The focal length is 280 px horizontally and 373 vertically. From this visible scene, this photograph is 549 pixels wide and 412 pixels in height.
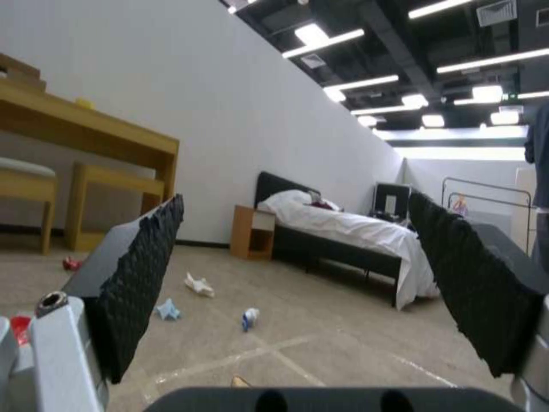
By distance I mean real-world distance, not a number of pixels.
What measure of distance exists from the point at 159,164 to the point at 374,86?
662.4 centimetres

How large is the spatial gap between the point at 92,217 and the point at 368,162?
492.9cm

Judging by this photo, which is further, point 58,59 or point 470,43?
point 470,43

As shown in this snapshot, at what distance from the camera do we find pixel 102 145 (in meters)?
2.319

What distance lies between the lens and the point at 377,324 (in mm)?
1838

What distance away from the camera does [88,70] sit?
2.363 meters

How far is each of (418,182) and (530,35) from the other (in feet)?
9.111

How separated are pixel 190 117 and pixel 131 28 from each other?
79.7 centimetres

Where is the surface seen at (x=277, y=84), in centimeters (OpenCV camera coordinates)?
(3.2, -127.6, 390.5)

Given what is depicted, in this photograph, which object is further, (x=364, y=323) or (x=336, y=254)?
(x=336, y=254)

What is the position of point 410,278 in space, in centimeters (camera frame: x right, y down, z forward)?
(114.1, 45.6, 233.1)

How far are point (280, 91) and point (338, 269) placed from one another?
202.0 cm

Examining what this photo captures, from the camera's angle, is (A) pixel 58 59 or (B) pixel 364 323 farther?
(A) pixel 58 59

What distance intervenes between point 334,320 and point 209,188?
2.003 metres

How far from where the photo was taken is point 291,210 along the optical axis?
3.302m

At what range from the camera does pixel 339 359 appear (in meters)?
1.251

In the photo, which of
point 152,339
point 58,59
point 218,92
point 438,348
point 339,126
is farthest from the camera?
point 339,126

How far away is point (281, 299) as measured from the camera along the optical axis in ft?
6.408

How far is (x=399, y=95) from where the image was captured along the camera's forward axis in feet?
25.175

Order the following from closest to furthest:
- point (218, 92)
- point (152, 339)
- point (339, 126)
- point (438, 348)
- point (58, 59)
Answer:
1. point (152, 339)
2. point (438, 348)
3. point (58, 59)
4. point (218, 92)
5. point (339, 126)

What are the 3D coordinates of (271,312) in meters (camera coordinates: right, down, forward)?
(-0.017, 0.474, 1.667)

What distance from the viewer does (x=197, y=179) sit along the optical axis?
311.7 centimetres

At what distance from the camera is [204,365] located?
99.4 cm
